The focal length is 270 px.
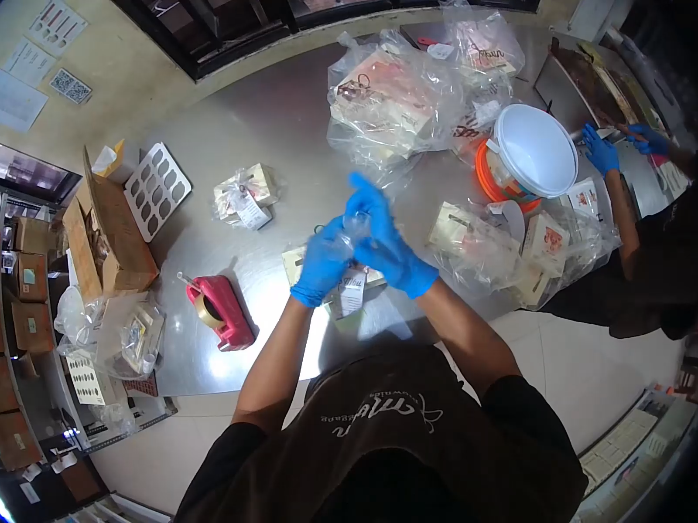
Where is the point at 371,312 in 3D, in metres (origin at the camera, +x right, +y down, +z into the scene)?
(0.054, 0.120, 0.621)

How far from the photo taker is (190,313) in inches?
27.01

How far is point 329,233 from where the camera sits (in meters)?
0.38

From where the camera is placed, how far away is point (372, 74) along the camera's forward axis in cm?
49.8

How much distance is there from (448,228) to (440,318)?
0.870 feet

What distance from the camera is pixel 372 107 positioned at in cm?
50.3

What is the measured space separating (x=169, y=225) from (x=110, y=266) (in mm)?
246

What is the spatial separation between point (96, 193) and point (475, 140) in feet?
3.75

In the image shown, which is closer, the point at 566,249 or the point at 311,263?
the point at 311,263

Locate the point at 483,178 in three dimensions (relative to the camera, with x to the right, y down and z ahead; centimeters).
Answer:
(35.5, -21.2, 61.2)

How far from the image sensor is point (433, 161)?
67.5 centimetres

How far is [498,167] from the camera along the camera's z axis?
20.52 inches

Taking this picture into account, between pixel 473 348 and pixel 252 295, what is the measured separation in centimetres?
53.8

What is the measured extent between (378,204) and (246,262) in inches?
18.89

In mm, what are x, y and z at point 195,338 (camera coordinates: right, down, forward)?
(-447, 230, 674)

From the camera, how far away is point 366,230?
1.191 feet

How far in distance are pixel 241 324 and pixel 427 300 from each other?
0.46 meters

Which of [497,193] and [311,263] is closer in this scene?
[311,263]

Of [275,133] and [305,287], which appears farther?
[275,133]

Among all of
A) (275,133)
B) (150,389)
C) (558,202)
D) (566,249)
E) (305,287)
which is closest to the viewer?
(305,287)

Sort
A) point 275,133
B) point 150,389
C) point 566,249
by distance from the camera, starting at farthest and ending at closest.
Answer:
point 275,133 → point 150,389 → point 566,249

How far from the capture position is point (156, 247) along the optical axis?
70.5 centimetres

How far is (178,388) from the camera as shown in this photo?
2.128 feet
